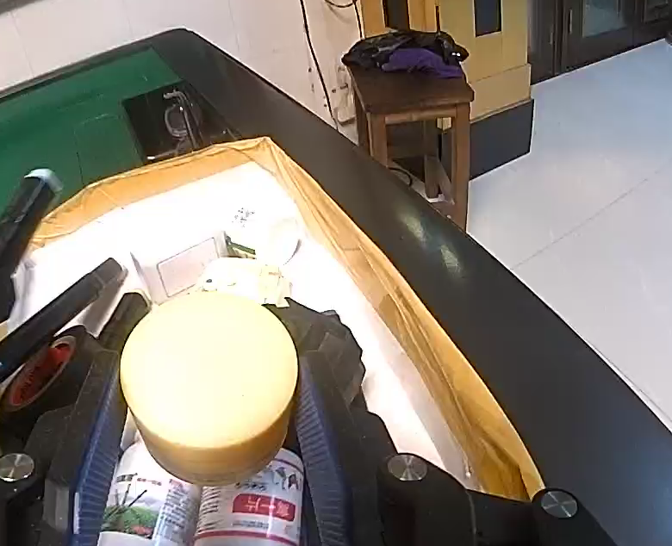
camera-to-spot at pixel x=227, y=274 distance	28 centimeters.
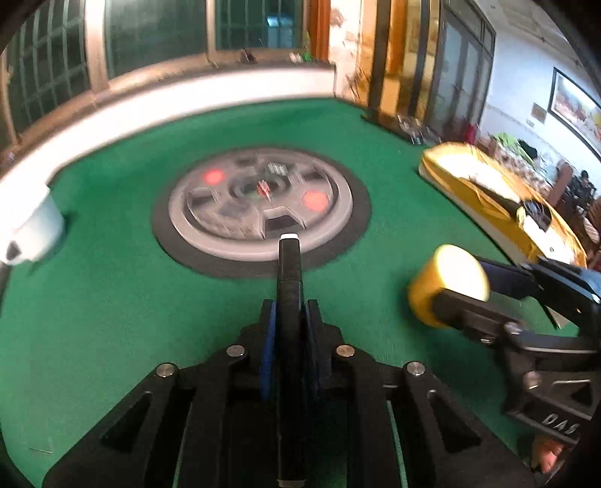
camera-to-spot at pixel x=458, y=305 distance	8 centimeters.
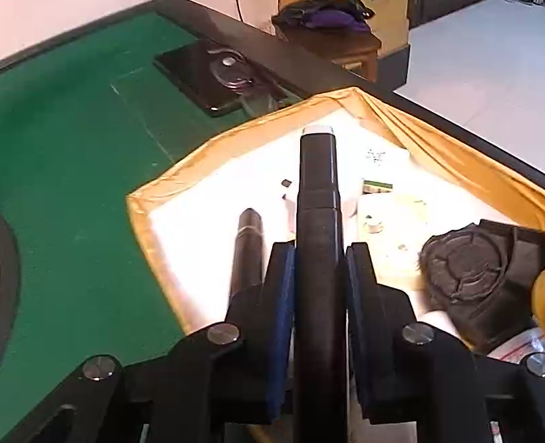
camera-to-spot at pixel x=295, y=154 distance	28 centimeters.
